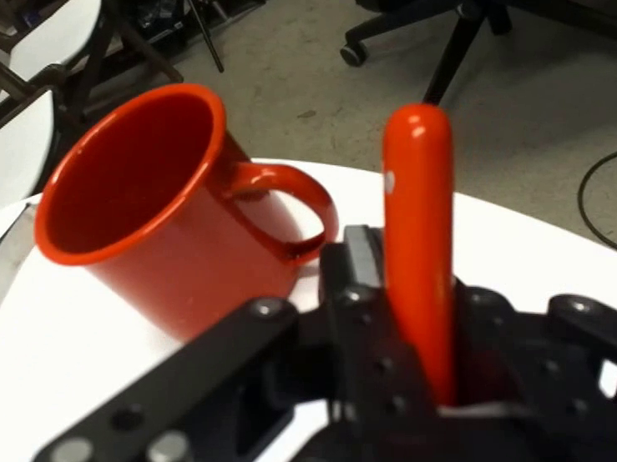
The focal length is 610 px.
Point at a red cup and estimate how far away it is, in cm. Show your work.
Position in the image: (217, 263)
Edge pixels: (119, 293), (241, 151)
Span in pixels = sqrt((241 - 119)**2 + (293 - 151)**2) = 187 px
True span ~ 7.0 cm
Depth = focal length * true span / span in pixels = 610 * 7.0 / 187 = 22.8 cm
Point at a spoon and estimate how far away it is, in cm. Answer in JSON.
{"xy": [419, 230], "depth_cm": 11.6}
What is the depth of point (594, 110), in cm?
118.1
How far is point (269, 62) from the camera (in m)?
1.970
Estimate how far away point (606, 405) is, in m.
0.090
